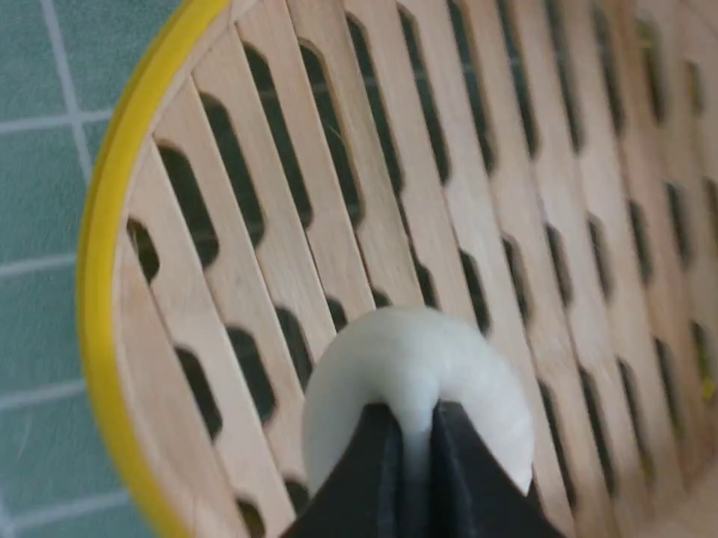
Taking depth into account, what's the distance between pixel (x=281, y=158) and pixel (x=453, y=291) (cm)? 6.9cm
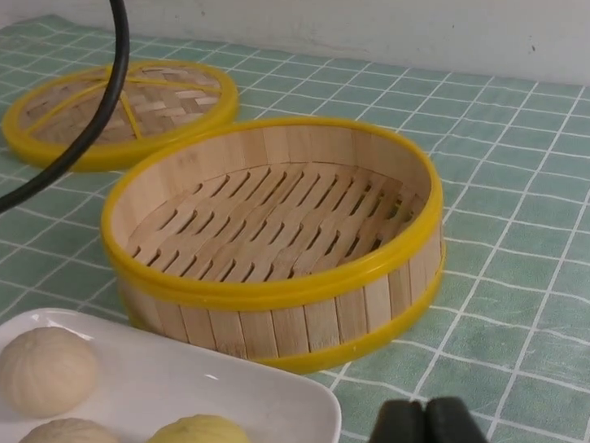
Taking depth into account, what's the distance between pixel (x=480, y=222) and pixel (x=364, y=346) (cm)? 17.0cm
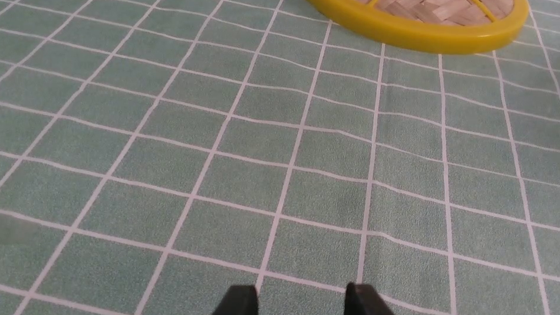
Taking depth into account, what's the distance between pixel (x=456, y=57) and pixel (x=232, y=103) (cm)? 20.6cm
